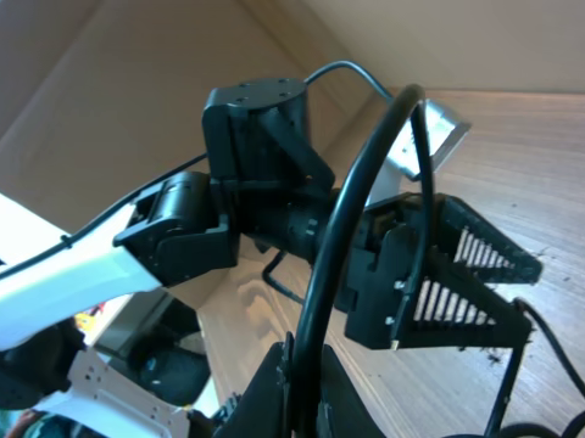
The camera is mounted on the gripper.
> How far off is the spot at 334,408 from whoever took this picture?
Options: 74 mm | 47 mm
74 mm
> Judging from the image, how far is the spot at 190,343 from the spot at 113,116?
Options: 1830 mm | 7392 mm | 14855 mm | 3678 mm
1830 mm
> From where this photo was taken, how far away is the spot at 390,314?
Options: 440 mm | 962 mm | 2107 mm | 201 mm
201 mm
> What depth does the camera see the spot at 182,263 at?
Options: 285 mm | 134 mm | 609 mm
285 mm
